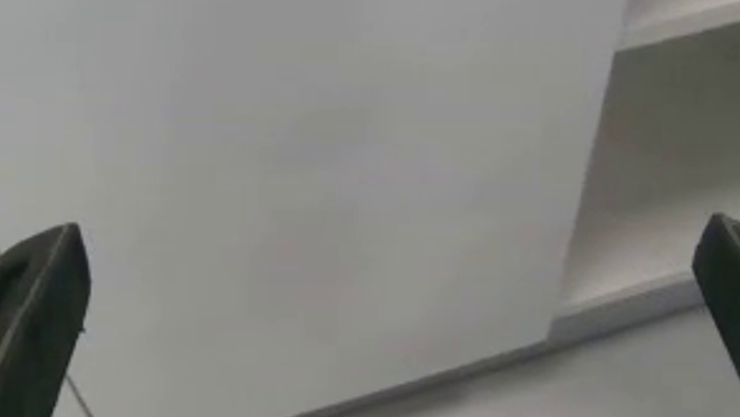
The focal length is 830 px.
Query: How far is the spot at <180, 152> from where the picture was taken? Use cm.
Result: 44.8 centimetres
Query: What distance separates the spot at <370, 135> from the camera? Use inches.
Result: 19.1 inches
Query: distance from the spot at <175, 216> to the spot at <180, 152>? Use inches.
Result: 1.9 inches
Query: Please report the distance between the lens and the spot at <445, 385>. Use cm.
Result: 81.6 centimetres
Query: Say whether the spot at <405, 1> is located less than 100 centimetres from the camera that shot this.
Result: Yes
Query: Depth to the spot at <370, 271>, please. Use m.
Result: 0.578 metres
